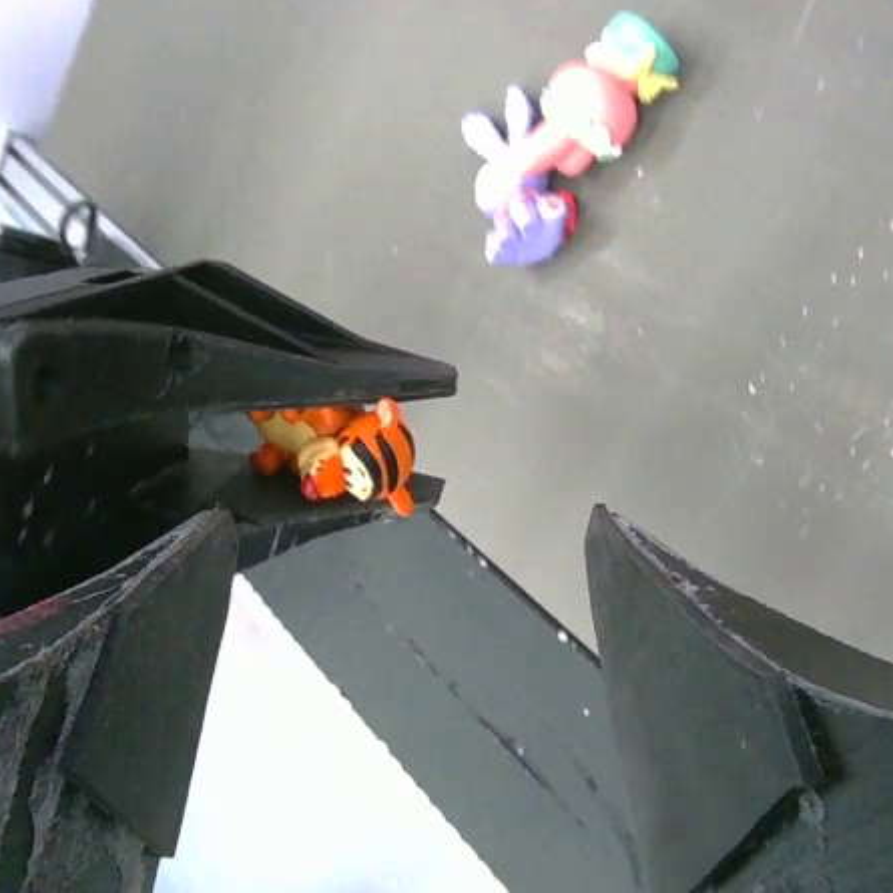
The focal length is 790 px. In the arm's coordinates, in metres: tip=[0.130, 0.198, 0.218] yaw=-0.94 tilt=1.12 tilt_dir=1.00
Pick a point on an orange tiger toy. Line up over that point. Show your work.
Orange tiger toy: at (342, 450)
Spot straight below the gripper: (726, 522)
Offset right in the image ≈ -0.042 m
Offset up in the image ≈ 0.018 m
Image right, in the arm's axes = (cos(yaw), sin(yaw)) = (cos(-0.94), sin(-0.94)) = (0.590, -0.808)
Image up, in the arm's axes = (-sin(yaw), cos(yaw)) = (0.808, 0.590)
Move = offset right × image right + offset up × image up = -0.042 × (0.590, -0.808) + 0.018 × (0.808, 0.590) = (-0.010, 0.045) m
Goal = tip + move = (0.130, 0.198) + (-0.010, 0.045) = (0.120, 0.243) m
Length of the move = √((-0.010)² + 0.045²) = 0.046 m
Lined up to begin with (within 0.02 m)? 0.046 ≥ 0.02, so no
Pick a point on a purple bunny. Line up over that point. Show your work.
Purple bunny: at (534, 219)
Spot straight below the gripper: (726, 522)
Offset right in the image ≈ -0.067 m
Offset up in the image ≈ 0.132 m
Image right, in the arm's axes = (cos(yaw), sin(yaw)) = (cos(-0.94), sin(-0.94)) = (0.590, -0.808)
Image up, in the arm's axes = (-sin(yaw), cos(yaw)) = (0.808, 0.590)
Move = offset right × image right + offset up × image up = -0.067 × (0.590, -0.808) + 0.132 × (0.808, 0.590) = (0.067, 0.132) m
Goal = tip + move = (0.130, 0.198) + (0.067, 0.132) = (0.197, 0.330) m
Length of the move = √(0.067² + 0.132²) = 0.148 m
Lined up to begin with (within 0.02 m)? 0.148 ≥ 0.02, so no
